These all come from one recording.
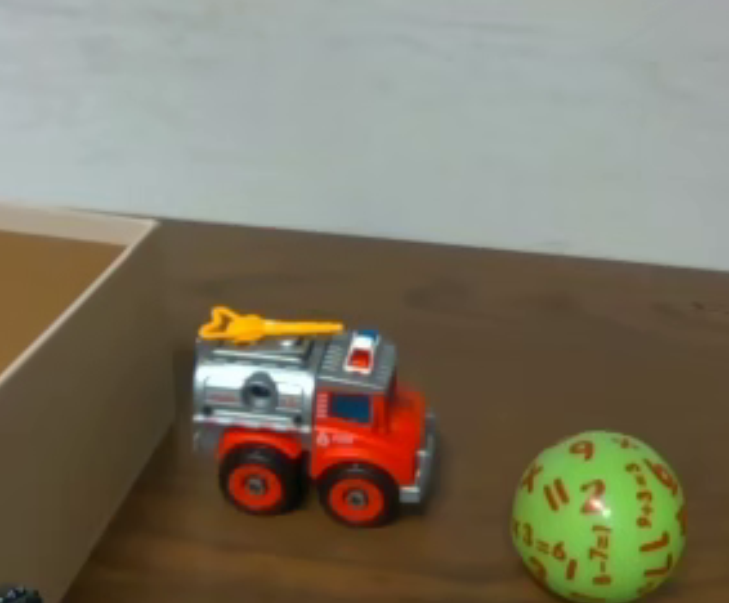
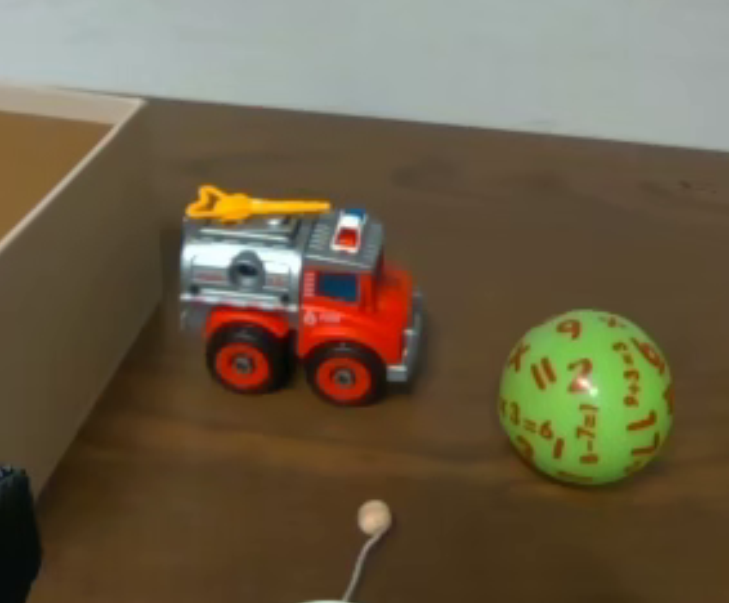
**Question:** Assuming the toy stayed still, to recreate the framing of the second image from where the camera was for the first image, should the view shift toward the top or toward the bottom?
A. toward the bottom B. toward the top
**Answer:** A.

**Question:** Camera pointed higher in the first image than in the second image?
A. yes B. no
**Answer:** A.

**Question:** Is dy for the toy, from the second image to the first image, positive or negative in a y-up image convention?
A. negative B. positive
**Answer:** A.

